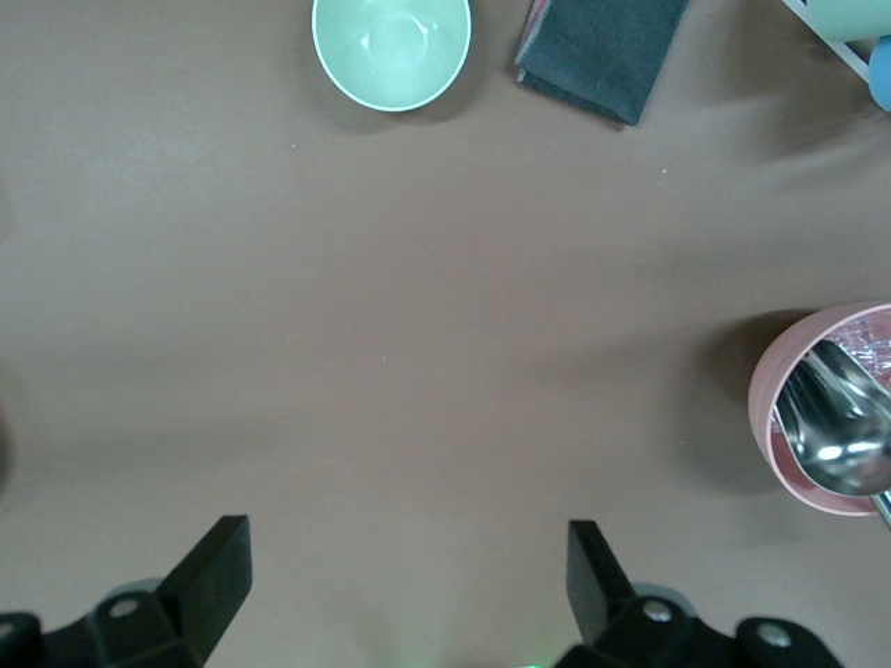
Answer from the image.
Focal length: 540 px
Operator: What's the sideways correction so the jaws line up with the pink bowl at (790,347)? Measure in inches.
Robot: right 12.3
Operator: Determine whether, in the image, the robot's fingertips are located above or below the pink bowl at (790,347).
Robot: below
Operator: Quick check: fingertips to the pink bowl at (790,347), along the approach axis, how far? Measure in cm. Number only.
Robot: 30.7
